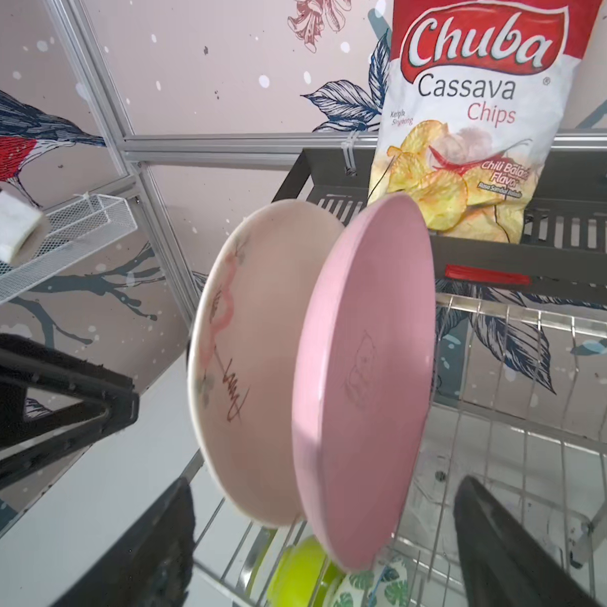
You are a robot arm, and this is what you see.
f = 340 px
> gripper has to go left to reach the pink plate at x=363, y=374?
no
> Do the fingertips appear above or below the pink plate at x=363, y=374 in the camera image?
below
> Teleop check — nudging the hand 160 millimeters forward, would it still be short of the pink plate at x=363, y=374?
no
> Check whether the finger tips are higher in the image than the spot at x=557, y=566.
yes
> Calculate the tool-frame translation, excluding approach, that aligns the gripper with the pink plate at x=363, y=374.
right: 26 millimeters, then down: 53 millimeters
